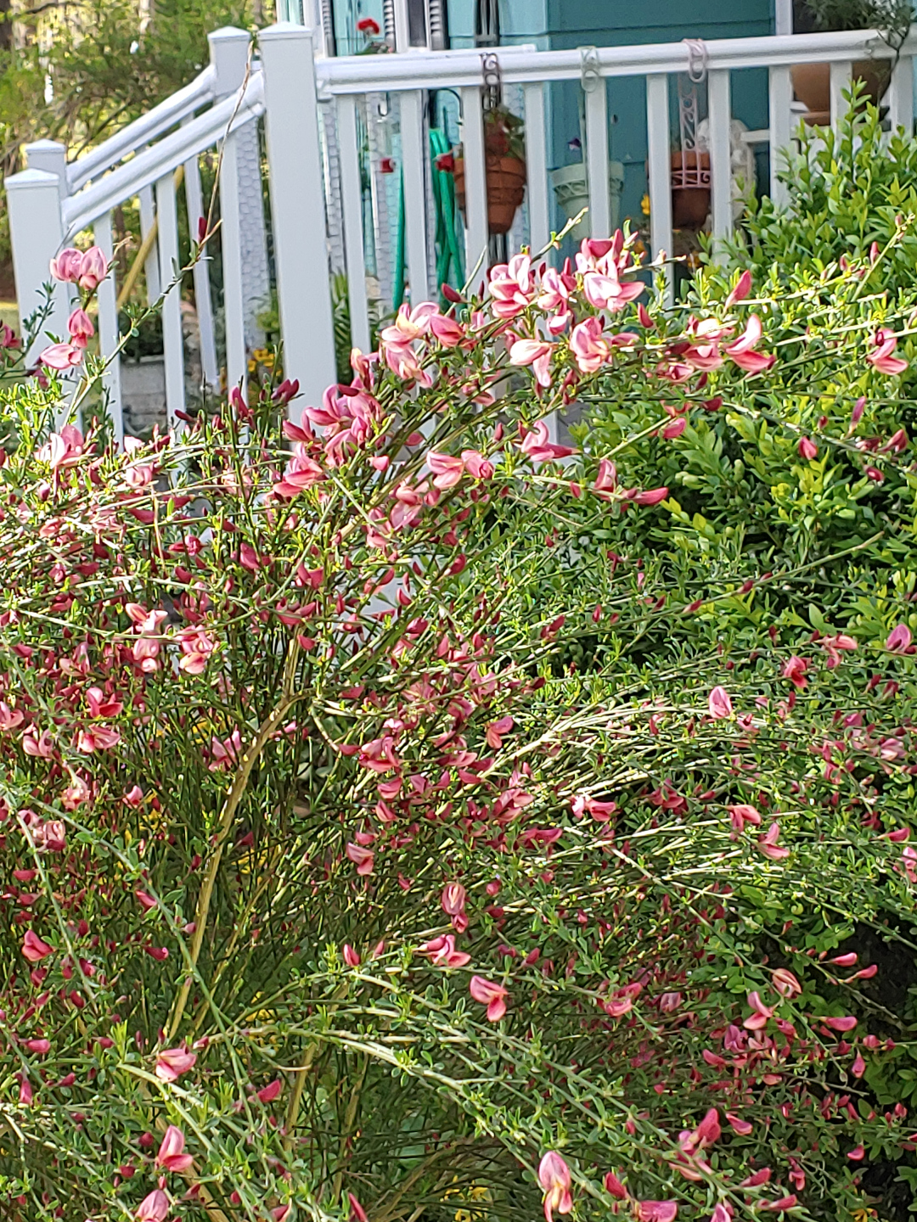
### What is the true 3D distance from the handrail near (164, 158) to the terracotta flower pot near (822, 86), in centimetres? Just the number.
157.3

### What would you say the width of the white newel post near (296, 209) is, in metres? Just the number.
0.099

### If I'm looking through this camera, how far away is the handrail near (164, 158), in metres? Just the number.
4.496

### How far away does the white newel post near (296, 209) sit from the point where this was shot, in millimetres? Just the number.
4327

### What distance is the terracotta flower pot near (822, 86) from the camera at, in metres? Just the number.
4.933

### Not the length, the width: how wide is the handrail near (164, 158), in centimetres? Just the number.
6.6

